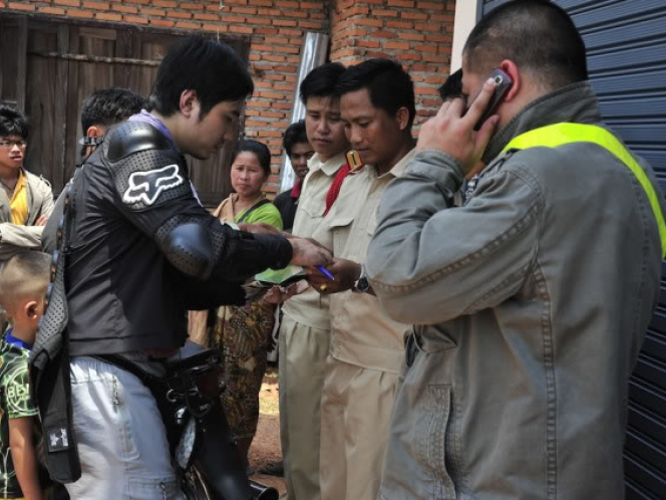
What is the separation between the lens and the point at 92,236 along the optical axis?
224 centimetres

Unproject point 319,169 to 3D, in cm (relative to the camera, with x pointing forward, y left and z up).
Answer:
(423, 8, 47)

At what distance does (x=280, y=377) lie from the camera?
4.05 m

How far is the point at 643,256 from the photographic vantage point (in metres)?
1.58

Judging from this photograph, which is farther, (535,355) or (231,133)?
(231,133)

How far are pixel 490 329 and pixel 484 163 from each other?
0.47 metres

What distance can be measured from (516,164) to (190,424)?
1.44 m

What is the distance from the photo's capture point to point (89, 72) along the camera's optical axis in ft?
27.3

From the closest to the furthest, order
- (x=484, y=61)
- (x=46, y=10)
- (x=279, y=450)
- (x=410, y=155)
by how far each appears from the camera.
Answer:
(x=484, y=61) → (x=410, y=155) → (x=279, y=450) → (x=46, y=10)

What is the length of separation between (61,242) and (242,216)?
2563 millimetres

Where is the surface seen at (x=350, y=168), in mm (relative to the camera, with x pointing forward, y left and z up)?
(3918, -94, 438)

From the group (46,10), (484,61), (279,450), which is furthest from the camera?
(46,10)

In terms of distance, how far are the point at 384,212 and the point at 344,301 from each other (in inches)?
62.7

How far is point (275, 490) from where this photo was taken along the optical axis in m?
2.73

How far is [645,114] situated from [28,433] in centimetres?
233

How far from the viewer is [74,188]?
230cm

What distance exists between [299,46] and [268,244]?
6.85 meters

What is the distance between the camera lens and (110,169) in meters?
2.17

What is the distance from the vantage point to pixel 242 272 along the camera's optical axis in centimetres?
227

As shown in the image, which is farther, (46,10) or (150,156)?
(46,10)

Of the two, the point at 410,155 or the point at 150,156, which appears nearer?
the point at 150,156

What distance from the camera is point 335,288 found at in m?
2.88

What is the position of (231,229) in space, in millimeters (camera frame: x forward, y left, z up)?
(2237, 311, 63)
